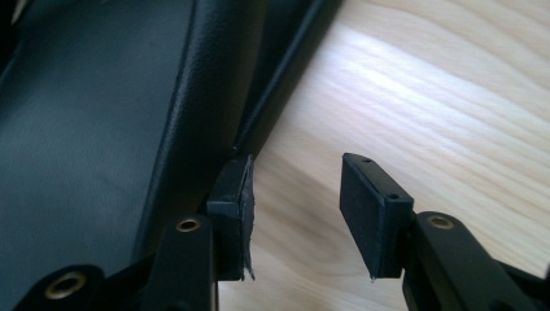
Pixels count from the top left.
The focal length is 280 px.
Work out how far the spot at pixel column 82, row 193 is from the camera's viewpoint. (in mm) 108 millimeters
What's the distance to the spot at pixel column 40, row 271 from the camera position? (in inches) 4.1 inches
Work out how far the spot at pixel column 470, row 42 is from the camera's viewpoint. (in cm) 13.3 centimeters
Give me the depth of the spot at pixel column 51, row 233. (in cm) 10.6 centimeters
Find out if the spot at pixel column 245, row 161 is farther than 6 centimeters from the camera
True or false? True
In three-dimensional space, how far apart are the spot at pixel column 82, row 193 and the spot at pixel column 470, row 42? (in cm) 18.2 centimeters
